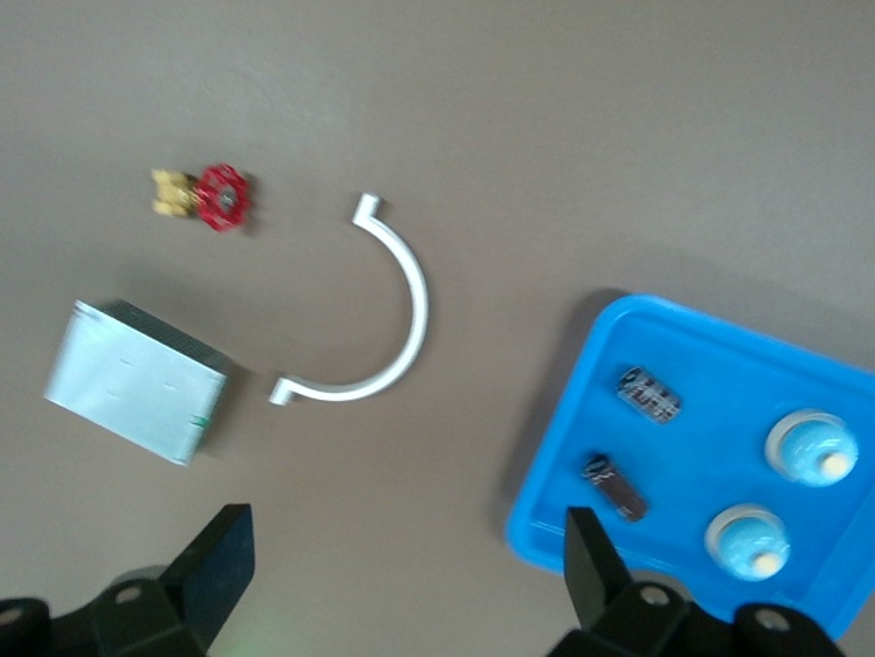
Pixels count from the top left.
**Question:** Along the approach direction, how far is the grey metal box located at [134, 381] past the fingertips? Use cm.
**Answer:** 28.2 centimeters.

**Question:** sideways offset the capacitors vs gripper
Use cm.
**Answer:** Right 18.3 centimeters.

**Question:** Compute the distance along the gripper's forward axis from the finger tips to the tray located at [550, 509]. Use cm.
**Answer:** 32.6 centimeters.

**Question:** Is the grey metal box right of the gripper or left of it?
**Answer:** Left.

